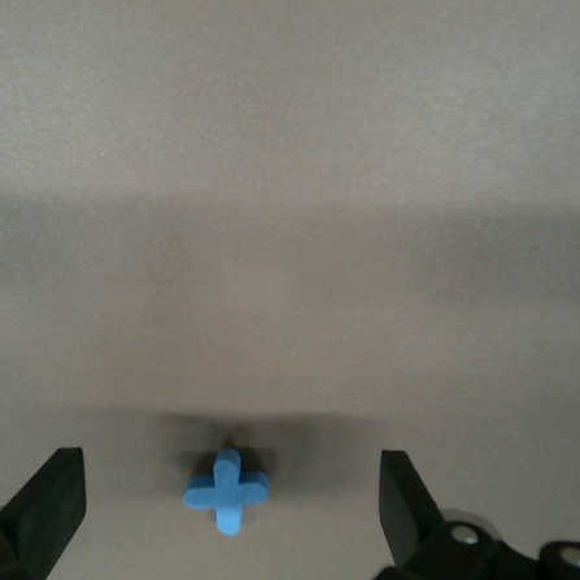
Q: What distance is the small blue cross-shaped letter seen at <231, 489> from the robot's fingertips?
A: 13 millimetres
